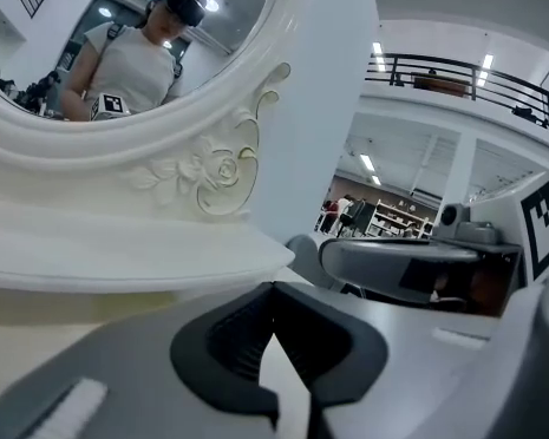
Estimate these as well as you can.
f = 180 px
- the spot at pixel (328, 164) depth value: 2.2 ft
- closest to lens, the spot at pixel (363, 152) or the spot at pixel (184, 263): the spot at pixel (184, 263)
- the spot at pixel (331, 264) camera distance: 0.4 ft
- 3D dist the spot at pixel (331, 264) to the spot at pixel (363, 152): 14.8 ft
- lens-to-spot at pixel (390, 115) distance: 7.1 ft
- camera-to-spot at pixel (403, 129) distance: 7.9 ft
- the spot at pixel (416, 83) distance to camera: 6.7 ft
